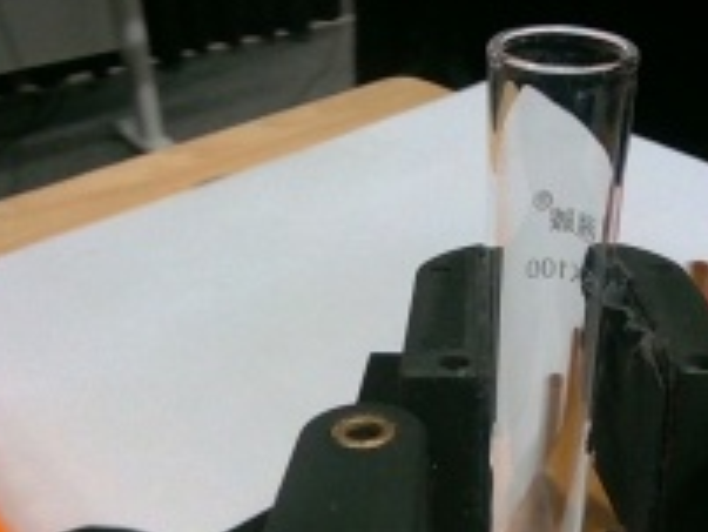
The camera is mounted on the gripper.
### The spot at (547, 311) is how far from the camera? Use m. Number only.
0.077

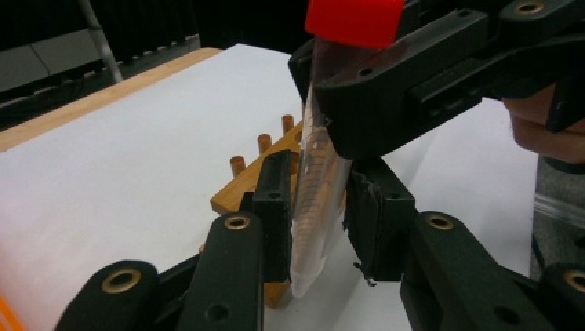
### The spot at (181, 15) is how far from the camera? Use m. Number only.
2.285

